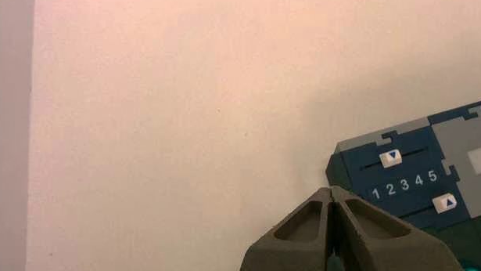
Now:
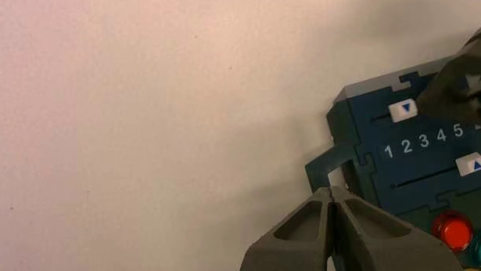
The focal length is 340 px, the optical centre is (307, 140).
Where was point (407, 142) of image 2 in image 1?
[390, 186]
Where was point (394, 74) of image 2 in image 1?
[378, 132]
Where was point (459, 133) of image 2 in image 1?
[433, 178]
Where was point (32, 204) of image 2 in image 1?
[69, 250]
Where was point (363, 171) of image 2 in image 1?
hidden
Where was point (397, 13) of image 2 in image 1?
[381, 90]
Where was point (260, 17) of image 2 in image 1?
[271, 95]
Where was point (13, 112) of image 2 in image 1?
[65, 171]
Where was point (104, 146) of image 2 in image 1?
[136, 199]
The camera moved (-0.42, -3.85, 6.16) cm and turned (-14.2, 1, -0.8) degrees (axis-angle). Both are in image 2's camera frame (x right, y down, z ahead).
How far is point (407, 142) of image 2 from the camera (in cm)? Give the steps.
Same point in image 1: (390, 186)
Lens distortion: small
With the camera's turn undone = (390, 186) rotated by (14.2, -1, 0.8) degrees = (383, 102)
Parallax in y = 102 - 142 = -40 px
Pixels from centre = 102 - 140 = -38 px
Depth = (focal length * move down - pixels from centre * move ahead) / parallax = (340 * (-3.85) - (-38) * 6.16) / (-40) = (-1309 - (-234.08)) / (-40) = -1074.92 / (-40) = 26.9 cm
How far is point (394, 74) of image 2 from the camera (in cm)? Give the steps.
Same point in image 1: (378, 132)
Lens distortion: small
With the camera's turn undone = (378, 132) rotated by (14.2, -1, 0.8) degrees = (375, 47)
Parallax in y = 47 - 74 = -27 px
Pixels from centre = 47 - 140 = -93 px
Depth = (focal length * move down - pixels from centre * move ahead) / parallax = (340 * (-3.85) - (-93) * 6.16) / (-27) = (-1309 - (-572.88)) / (-27) = -736.12 / (-27) = 27.3 cm
